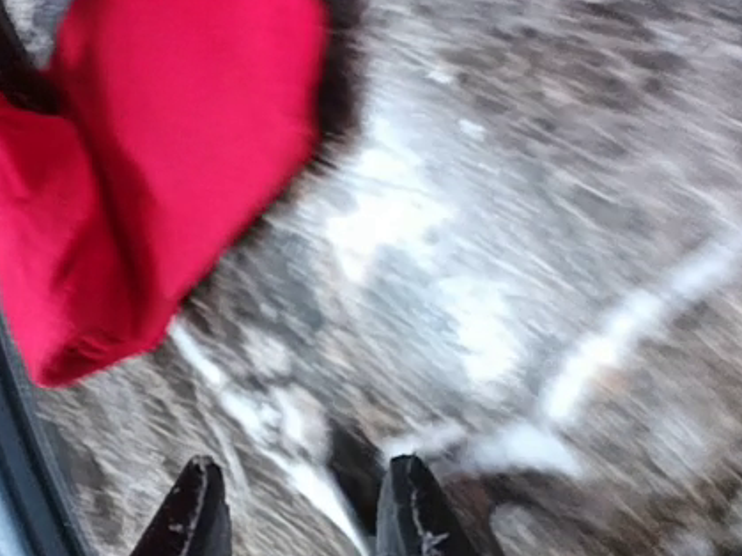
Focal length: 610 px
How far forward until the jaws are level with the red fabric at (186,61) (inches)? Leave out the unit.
2.4

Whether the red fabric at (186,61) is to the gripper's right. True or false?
false

